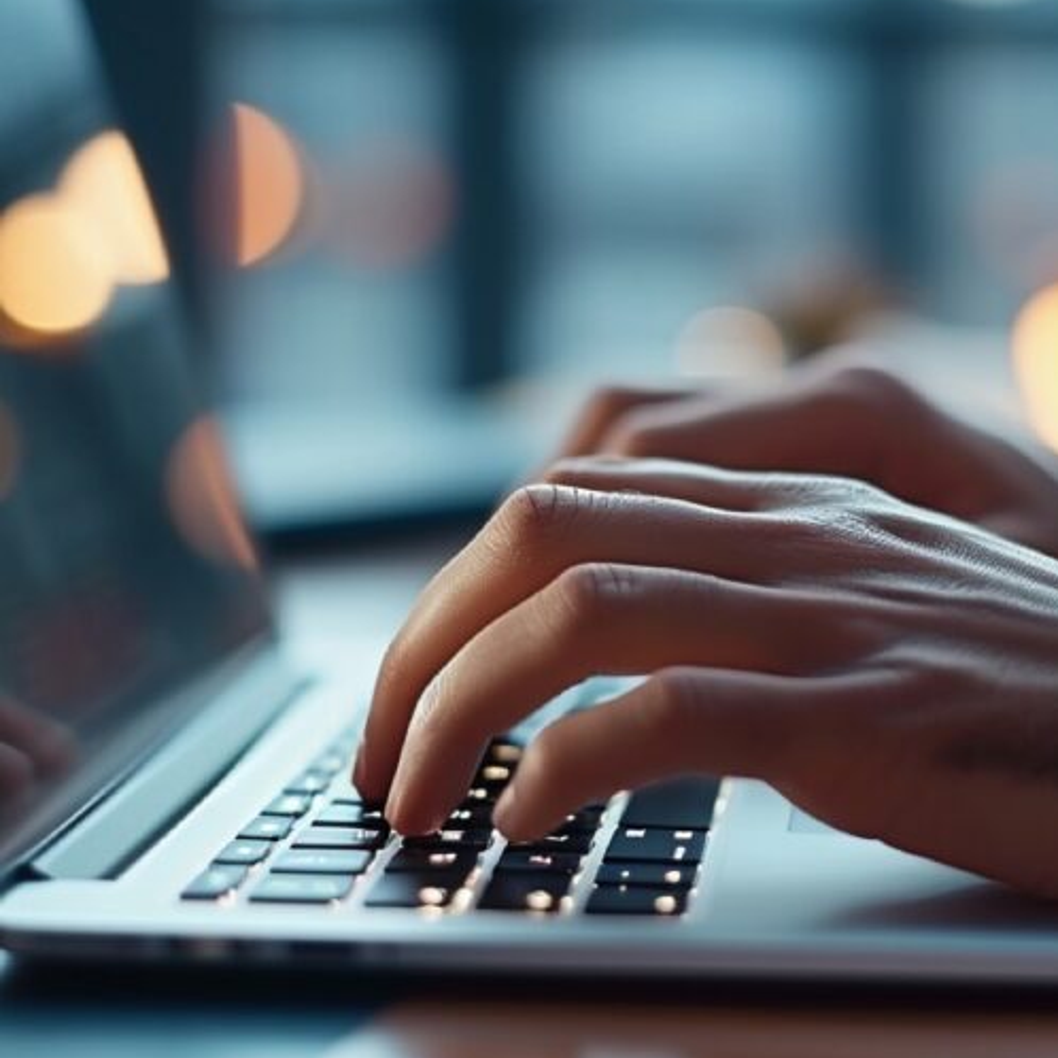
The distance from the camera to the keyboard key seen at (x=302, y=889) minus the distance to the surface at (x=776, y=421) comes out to -19.8 centimeters.
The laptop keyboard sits 53.4 centimeters from the camera.
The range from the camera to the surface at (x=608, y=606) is 52.2 centimeters.
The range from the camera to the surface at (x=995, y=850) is 51.1 centimeters.
